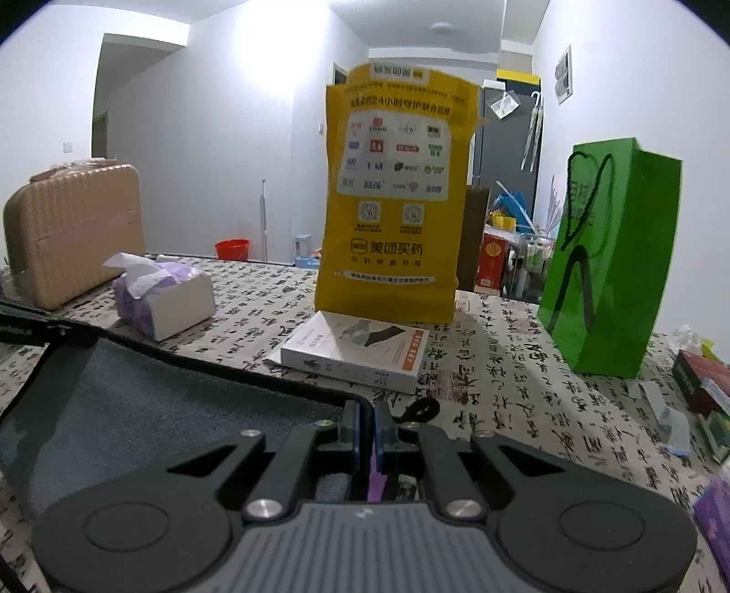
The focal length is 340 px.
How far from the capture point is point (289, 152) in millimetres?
2416

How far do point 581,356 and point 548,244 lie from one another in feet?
5.330

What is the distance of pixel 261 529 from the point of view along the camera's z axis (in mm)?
49

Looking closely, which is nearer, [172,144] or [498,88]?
[498,88]

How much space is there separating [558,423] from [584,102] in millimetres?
1757

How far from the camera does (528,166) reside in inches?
91.58

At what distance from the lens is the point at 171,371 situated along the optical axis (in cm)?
26.4

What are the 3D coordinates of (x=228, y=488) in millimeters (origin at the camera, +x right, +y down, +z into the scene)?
(-30, 34, 62)

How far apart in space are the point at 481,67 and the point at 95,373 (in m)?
4.715

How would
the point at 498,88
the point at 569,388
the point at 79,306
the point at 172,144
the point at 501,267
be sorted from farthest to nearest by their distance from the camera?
the point at 172,144 > the point at 498,88 > the point at 501,267 > the point at 79,306 > the point at 569,388

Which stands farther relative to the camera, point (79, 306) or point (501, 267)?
point (501, 267)

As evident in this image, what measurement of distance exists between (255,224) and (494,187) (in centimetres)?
206.0

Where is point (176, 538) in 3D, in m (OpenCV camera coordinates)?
(-0.032, 0.035, 0.042)

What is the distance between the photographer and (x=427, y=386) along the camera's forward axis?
30.7 centimetres

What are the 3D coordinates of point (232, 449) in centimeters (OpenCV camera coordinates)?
(-3.5, 3.1, 7.8)

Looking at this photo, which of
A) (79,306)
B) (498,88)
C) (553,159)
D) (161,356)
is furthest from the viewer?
(498,88)

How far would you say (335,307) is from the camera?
1.357 ft

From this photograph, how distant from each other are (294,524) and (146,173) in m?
4.028

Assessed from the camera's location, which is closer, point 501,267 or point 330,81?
point 501,267

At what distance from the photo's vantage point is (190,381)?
0.254 m

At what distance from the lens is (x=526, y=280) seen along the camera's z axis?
69.08 inches

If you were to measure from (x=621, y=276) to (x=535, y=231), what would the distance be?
6.143 ft

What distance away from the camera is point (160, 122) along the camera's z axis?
8.325 feet
